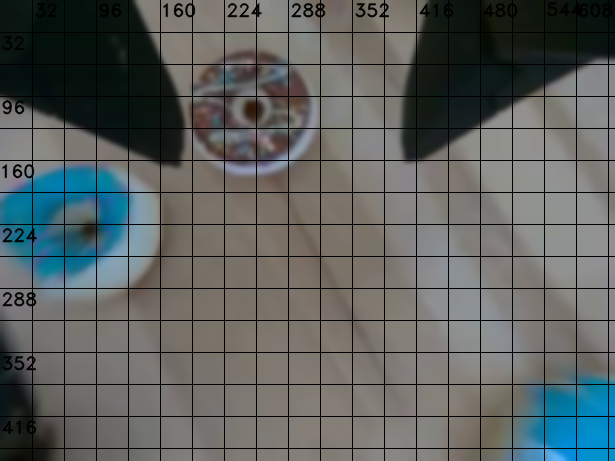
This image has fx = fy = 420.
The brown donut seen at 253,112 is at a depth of 16.2 cm.
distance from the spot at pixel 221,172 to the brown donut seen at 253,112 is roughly 2.8 cm
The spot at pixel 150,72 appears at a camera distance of 9.1 cm.
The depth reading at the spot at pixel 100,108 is 7.5 cm.
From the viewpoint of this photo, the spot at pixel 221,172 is 17.2 cm away.
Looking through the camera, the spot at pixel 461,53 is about 6.6 cm away.
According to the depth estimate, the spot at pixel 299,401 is 15.2 cm from the camera.
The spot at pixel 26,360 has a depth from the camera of 16.2 cm.
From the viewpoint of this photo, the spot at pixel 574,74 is 17.2 cm away.
